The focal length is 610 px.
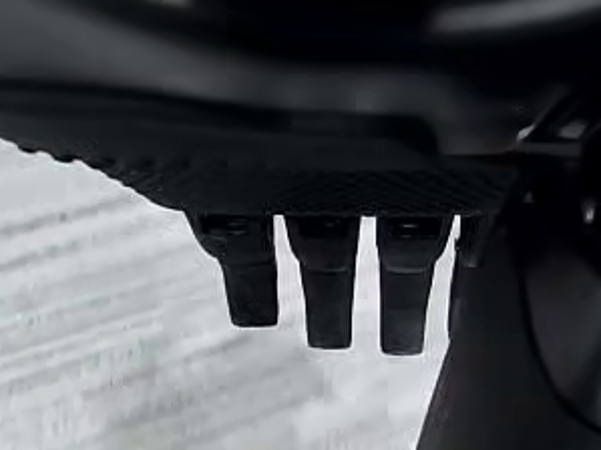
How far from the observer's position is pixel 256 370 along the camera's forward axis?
0.55 metres

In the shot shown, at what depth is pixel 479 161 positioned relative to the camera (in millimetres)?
67

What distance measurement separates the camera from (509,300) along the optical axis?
0.202 feet

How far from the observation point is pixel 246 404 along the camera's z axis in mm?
544

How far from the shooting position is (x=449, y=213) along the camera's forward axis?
0.08 metres

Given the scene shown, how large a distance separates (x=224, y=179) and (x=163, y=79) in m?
0.02

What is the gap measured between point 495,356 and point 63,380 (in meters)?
0.54

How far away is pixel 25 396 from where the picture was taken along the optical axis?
53.4cm

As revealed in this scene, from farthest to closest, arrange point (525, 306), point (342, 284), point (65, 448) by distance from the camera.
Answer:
point (65, 448) > point (342, 284) > point (525, 306)

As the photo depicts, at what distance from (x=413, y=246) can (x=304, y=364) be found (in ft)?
1.54

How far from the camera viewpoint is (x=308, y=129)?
62 millimetres

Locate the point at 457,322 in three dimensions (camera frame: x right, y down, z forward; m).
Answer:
(0.019, 0.012, 0.072)

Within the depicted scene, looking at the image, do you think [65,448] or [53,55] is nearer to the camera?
[53,55]

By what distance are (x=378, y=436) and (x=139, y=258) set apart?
27.4cm

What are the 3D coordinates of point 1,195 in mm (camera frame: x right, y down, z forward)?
(-258, -21, 585)

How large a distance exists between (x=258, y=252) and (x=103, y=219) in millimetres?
480

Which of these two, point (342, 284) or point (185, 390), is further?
point (185, 390)

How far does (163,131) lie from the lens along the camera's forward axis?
66mm

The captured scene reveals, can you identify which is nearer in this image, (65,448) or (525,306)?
(525,306)

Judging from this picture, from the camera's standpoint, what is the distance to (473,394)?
6.6 centimetres

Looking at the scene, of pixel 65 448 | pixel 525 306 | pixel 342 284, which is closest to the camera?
pixel 525 306

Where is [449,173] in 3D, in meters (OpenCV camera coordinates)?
(0.017, -0.006, 0.070)

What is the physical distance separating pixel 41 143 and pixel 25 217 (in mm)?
550
